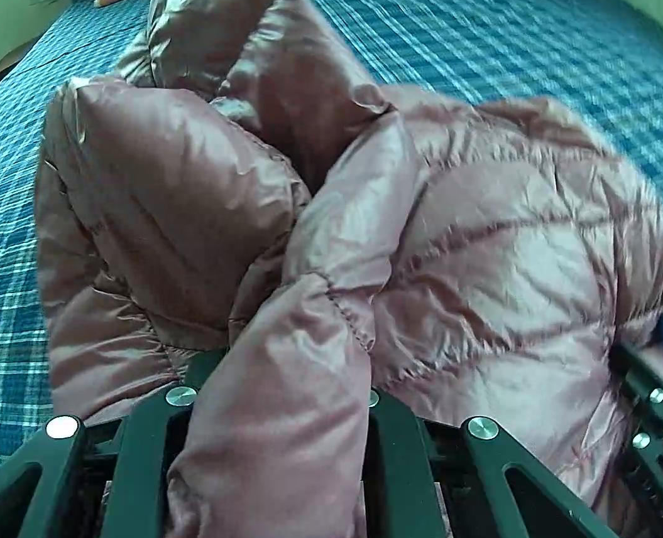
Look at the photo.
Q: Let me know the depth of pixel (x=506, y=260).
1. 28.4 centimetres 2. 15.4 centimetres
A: 2
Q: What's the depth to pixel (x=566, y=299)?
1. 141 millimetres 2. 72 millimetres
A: 1
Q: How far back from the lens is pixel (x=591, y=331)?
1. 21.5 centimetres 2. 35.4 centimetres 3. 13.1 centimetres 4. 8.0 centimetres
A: 3
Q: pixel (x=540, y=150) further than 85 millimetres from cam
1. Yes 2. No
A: 1
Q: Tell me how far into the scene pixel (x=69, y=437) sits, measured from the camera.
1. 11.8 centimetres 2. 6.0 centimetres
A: 2
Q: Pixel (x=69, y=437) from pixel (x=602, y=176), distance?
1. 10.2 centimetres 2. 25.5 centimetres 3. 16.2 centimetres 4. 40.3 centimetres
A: 2
